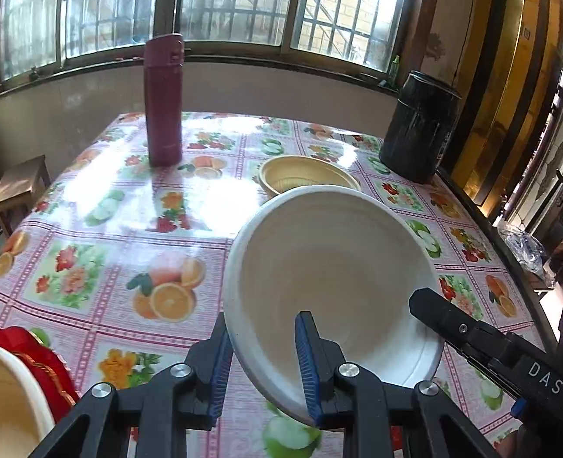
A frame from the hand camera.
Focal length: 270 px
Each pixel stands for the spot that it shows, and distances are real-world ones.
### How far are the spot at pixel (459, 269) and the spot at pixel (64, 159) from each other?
Approx. 185.9 cm

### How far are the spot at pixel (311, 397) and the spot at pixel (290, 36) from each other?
Approx. 144.4 cm

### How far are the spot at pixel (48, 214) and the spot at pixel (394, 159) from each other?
Approx. 67.5 cm

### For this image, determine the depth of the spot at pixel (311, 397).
Approx. 7.2 cm

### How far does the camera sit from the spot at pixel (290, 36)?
Approx. 109.5 cm

